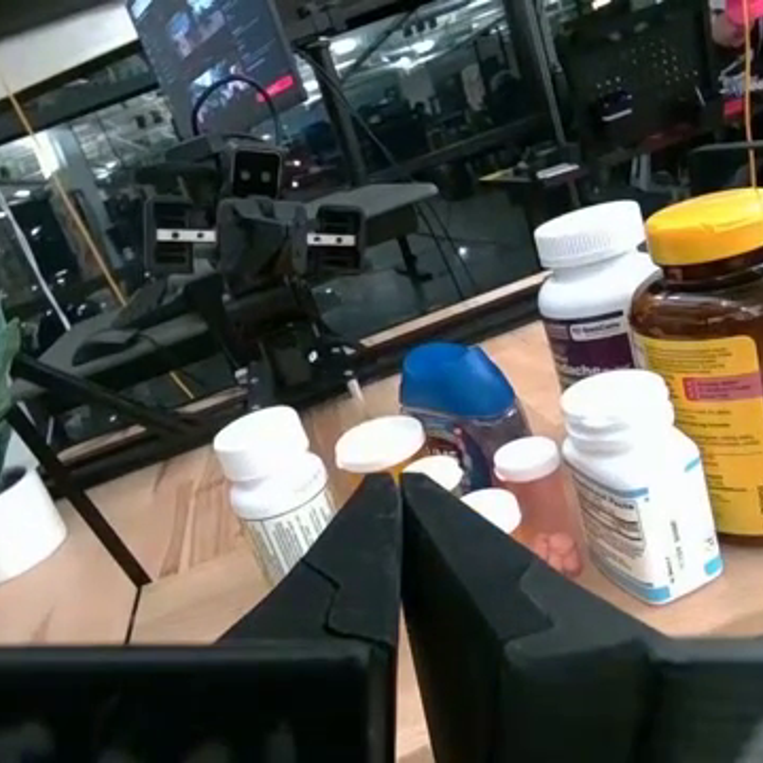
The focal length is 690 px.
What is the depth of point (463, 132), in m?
3.54
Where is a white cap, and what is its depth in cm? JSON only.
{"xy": [596, 232], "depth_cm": 32.1}
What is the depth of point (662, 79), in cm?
219.0
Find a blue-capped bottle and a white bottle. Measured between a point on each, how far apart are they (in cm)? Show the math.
Blue-capped bottle: pixel (460, 399), depth ≈ 31.8 cm
White bottle: pixel (634, 463), depth ≈ 24.3 cm
Gap in the image plane ≈ 5.3 cm
Depth gap = 31.8 - 24.3 = 7.5 cm
Distance = sqrt(gap in the image plane^2 + depth gap^2) = sqrt(5.3^2 + 7.5^2) = 9.2 cm
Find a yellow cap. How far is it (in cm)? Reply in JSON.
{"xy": [723, 223], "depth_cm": 23.8}
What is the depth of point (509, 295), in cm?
81.8
